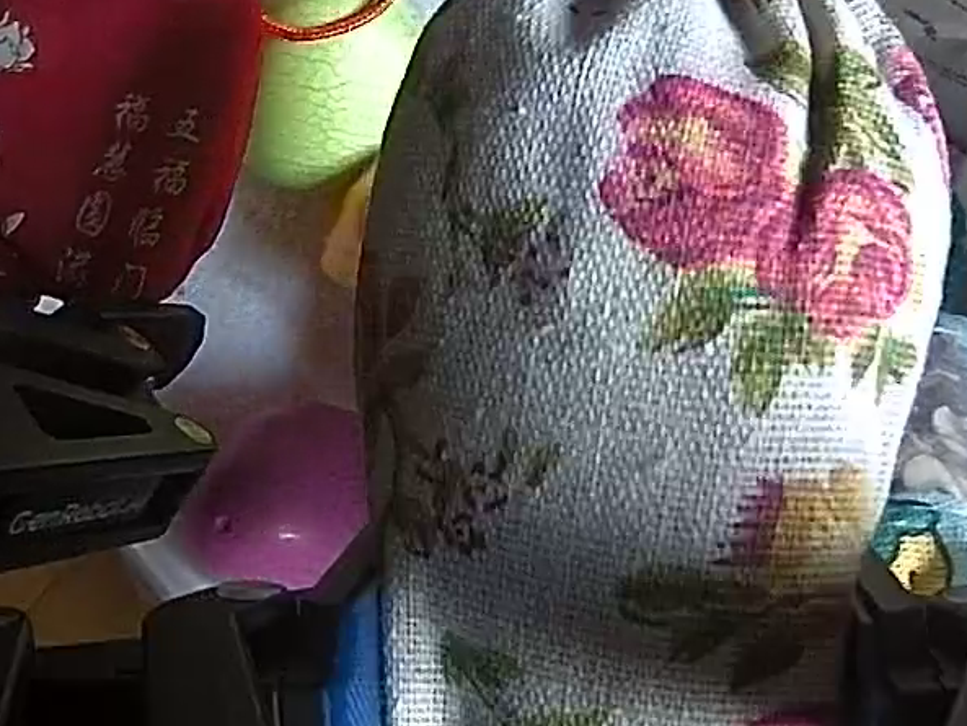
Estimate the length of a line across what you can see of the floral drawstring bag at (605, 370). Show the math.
Actual size ≈ 5.6 cm
Opposite edges: (356, 363), (920, 379)
Size in pixels = √((920 − 356)² + (379 − 363)²) = 564 px
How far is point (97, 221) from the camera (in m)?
0.210
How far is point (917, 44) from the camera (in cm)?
27.2
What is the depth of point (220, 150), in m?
0.221
